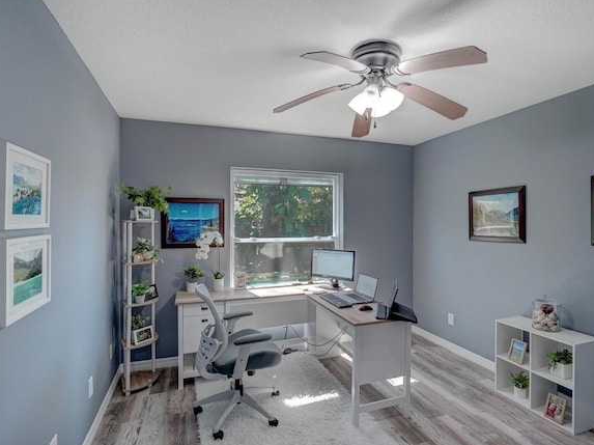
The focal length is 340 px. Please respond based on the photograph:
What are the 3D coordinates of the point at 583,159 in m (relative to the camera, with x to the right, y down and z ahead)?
(2.21, -0.49, 2.53)

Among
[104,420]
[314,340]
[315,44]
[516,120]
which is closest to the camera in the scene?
[315,44]

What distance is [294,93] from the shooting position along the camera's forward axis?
269 cm

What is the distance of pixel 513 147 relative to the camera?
122 inches

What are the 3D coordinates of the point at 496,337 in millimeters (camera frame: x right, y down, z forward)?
(1729, 999, 2888)

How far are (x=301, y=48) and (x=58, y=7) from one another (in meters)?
1.21

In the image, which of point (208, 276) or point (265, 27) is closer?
point (265, 27)

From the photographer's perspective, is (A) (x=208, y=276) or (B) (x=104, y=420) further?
(A) (x=208, y=276)

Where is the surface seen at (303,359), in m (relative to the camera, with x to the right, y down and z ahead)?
(0.07, 1.45, 3.59)

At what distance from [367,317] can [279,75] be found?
1.88m

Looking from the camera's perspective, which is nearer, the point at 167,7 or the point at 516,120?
the point at 167,7

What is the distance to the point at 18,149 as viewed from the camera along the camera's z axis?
51.7 inches

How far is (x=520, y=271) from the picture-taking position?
9.93ft

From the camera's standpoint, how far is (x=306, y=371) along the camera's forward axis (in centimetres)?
330

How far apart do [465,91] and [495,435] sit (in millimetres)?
2518

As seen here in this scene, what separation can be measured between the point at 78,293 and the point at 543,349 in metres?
3.38

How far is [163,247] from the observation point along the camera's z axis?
3.47 metres

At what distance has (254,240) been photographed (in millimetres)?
3852

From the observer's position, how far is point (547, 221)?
2793mm

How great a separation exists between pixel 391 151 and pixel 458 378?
2697 mm

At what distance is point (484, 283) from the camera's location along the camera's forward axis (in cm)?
341

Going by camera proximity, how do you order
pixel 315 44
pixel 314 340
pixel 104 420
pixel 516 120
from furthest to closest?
pixel 314 340 > pixel 516 120 > pixel 104 420 > pixel 315 44

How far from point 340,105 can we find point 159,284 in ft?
8.13
